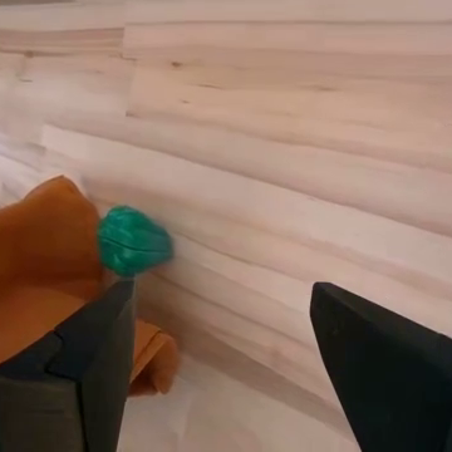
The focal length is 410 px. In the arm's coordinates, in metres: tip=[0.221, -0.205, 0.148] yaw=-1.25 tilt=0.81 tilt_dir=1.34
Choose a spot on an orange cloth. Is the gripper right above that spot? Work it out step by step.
Orange cloth: at (6, 275)
Spot straight below the gripper: (388, 270)
Gap right in the picture ≈ -0.212 m
Gap up in the picture ≈ -0.008 m
Picture right, in the arm's axes = (cos(yaw), sin(yaw)) = (cos(-1.25), sin(-1.25)) = (0.315, -0.949)
Picture up, in the arm's axes = (-sin(yaw), cos(yaw)) = (0.949, 0.315)
Move = gap right · picture right + gap up · picture up = -0.212 · (0.315, -0.949) + (-0.008) · (0.949, 0.315) = (-0.074, 0.199) m
New position = tip + move = (0.221, -0.205) + (-0.074, 0.199) = (0.147, -0.006) m
Length of the move = √((-0.074)² + 0.199²) = 0.212 m
Lined up (within 0.02 m)? 0.212 ≥ 0.02, so no
